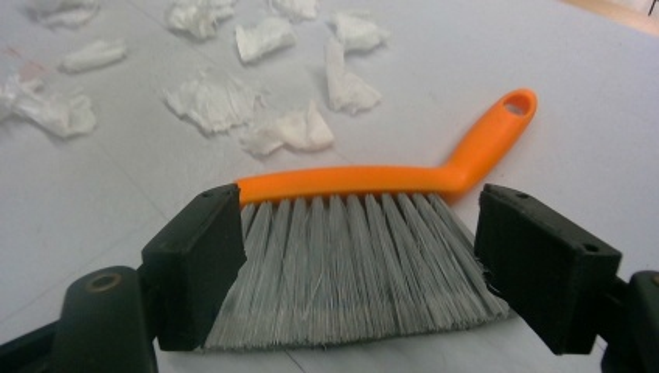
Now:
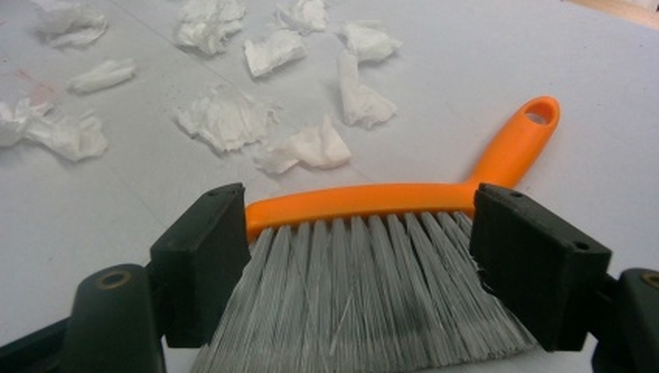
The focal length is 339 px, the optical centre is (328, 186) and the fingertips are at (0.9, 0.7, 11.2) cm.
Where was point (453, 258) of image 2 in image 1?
[424, 237]
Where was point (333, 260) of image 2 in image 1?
[311, 235]
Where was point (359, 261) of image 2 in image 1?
[336, 237]
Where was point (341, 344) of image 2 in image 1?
[314, 311]
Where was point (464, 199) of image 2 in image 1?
[440, 182]
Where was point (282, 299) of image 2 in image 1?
[260, 270]
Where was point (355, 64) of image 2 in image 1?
[341, 53]
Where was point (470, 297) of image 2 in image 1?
[438, 272]
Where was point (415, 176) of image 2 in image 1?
[396, 161]
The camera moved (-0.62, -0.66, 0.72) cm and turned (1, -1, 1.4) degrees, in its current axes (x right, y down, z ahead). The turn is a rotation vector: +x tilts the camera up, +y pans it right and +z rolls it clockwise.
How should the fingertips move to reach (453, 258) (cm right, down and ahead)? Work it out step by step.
Same point in image 1: (424, 237)
Lens distortion: small
Corrected for the turn = (424, 237) rotated by (-1, 1, -1.4) degrees = (432, 241)
Disparity in x = 432 - 453 = -21 px
Pixels from centre = 432 - 328 = 104 px
Depth = (focal length · move right - pixels from centre · move ahead) / disparity = (339 · (-0.62) - 104 · 0.72) / (-21) = (-210.18 - 74.88) / (-21) = -285.06 / (-21) = 13.6 cm
Right of the camera = (x - centre x) · depth / focal length = (453 - 328) · 13.6 / 339 = 5.0 cm
Down from the camera = (y - centre y) · depth / focal length = (258 - 186) · 13.6 / 339 = 2.9 cm
From the fingertips = (right, down, depth) - fingertips = (5.0, 2.9, 13.6) - (0.9, 0.7, 11.2) = (4.1, 2.2, 2.4) cm
Between the fingers? no
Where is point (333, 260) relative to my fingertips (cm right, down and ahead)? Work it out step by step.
Same point in image 1: (311, 235)
Lens distortion: small
Corrected for the turn = (311, 235) rotated by (-1, 1, -1.4) degrees = (318, 241)
Disparity in y = 241 - 260 = -19 px
Pixels from centre = 241 - 186 = 55 px
Depth = (focal length · move down - pixels from centre · move ahead) / disparity = (339 · (-0.66) - 55 · 0.72) / (-19) = (-223.74 - 39.6) / (-19) = -263.34 / (-19) = 13.9 cm
Right of the camera = (x - centre x) · depth / focal length = (333 - 328) · 13.9 / 339 = 0.2 cm
Down from the camera = (y - centre y) · depth / focal length = (260 - 186) · 13.9 / 339 = 3.0 cm
From the fingertips = (right, down, depth) - fingertips = (0.2, 3.0, 13.9) - (0.9, 0.7, 11.2) = (-0.7, 2.3, 2.7) cm
Between the fingers? no
